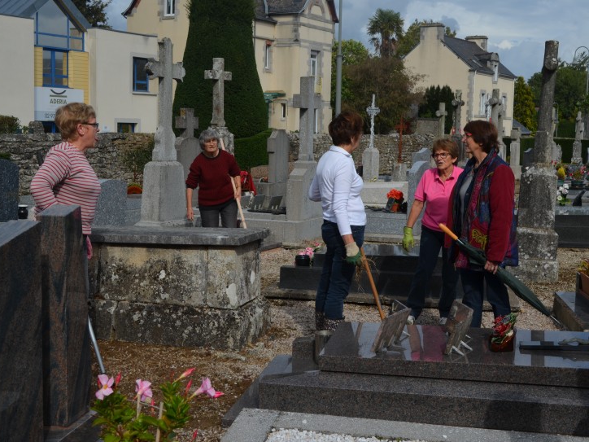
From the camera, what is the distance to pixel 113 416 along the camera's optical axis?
9.49 feet

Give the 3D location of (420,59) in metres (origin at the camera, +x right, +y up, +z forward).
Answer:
(8.77, 11.30, 55.96)

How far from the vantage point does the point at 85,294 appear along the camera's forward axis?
332 cm

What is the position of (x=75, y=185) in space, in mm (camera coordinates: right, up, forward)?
(-1361, 222, 4986)

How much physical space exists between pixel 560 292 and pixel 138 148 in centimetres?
1771

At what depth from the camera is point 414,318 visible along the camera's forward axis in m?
6.67

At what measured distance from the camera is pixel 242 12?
2995 centimetres

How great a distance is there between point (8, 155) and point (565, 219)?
1378cm

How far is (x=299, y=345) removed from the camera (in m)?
5.05

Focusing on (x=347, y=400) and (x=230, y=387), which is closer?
(x=347, y=400)

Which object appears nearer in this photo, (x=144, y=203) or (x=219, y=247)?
(x=219, y=247)

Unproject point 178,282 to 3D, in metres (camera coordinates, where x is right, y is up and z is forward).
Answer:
(-0.90, -0.48, 6.22)

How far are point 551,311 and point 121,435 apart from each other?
20.0 feet

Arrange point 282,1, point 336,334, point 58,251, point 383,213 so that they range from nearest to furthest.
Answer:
point 58,251 < point 336,334 < point 383,213 < point 282,1

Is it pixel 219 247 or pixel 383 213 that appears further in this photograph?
pixel 383 213

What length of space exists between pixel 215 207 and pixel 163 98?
2834mm

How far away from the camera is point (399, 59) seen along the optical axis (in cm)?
4882

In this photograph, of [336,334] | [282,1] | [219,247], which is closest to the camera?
[336,334]

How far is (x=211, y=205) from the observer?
8551 millimetres

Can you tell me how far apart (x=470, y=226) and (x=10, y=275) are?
144 inches

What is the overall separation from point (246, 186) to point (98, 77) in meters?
16.9

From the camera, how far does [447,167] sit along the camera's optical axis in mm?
6573

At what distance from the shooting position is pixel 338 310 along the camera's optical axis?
564 centimetres
